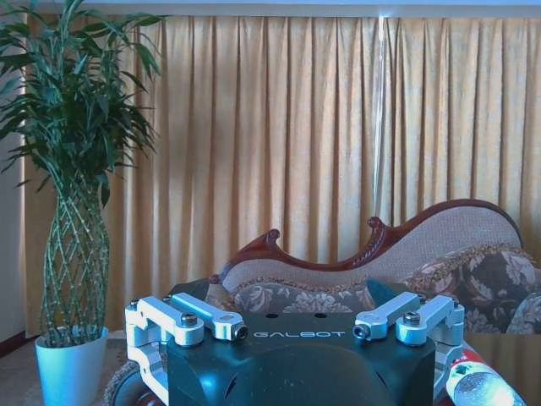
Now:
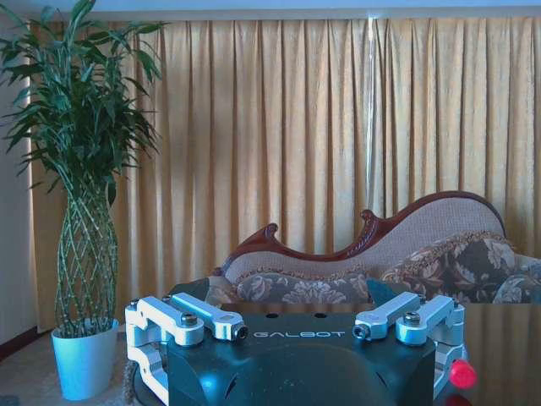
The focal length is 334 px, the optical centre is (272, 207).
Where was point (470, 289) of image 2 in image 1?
[487, 306]
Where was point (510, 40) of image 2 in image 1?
[528, 42]
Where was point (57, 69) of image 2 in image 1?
[49, 61]
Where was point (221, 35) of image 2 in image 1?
[225, 31]
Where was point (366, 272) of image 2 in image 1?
hidden
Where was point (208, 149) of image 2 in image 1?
[208, 149]
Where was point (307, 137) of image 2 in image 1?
[312, 139]
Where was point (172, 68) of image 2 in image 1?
[173, 65]
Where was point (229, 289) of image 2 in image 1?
[226, 299]
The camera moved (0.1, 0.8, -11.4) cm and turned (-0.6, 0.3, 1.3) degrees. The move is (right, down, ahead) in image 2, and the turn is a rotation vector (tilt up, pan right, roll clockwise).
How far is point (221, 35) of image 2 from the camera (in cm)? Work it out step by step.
Same point in image 1: (225, 31)
Lens distortion: small
With the camera's turn undone = (225, 31) rotated by (0.6, -0.3, -1.3) degrees = (219, 28)
Disparity in y = 28 - 35 = -7 px, too small to triangulate
Depth by eye ~ 244.5 cm
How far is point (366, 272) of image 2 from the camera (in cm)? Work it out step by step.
Same point in image 1: hidden, so can't triangulate
Depth by eye ~ 176.9 cm
